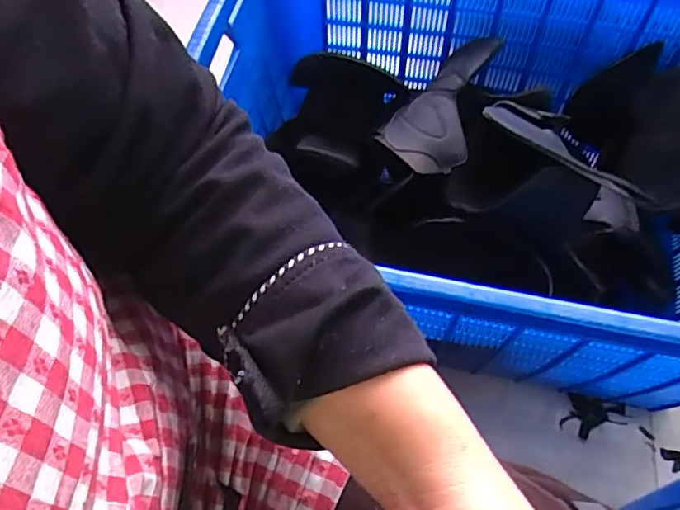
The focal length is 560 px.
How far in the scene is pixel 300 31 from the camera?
82.7cm

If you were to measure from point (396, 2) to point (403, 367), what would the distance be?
714mm

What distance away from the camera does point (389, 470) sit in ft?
0.772

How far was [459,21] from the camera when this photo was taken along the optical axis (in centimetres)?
82.7

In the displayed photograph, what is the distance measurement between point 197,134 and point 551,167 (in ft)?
1.376

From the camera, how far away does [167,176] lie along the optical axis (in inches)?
10.57

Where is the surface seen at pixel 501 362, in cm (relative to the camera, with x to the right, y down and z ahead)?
(19.8, 13.2, 69.0)

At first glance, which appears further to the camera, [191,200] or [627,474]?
[627,474]

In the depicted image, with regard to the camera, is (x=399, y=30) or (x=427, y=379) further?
(x=399, y=30)

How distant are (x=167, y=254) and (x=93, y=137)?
6.5 centimetres

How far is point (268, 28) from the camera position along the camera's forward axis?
0.799 metres

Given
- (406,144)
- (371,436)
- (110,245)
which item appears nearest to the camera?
(371,436)

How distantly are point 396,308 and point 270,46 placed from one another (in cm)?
66.2

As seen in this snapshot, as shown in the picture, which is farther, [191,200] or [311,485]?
[311,485]

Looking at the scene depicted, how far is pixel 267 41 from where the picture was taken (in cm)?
81.2

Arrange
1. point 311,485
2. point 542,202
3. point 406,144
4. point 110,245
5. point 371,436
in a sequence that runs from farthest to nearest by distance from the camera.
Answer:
point 406,144 > point 542,202 > point 311,485 > point 110,245 > point 371,436

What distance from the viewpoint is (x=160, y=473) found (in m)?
0.256

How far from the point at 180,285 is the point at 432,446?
0.453 ft

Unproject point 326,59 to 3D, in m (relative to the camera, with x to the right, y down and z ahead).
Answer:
(-0.019, -0.274, 0.786)

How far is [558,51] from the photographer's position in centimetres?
83.0

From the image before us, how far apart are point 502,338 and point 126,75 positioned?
481 mm

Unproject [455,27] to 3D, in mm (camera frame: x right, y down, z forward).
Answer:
(170, -336, 833)

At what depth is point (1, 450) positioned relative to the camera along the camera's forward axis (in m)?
0.150
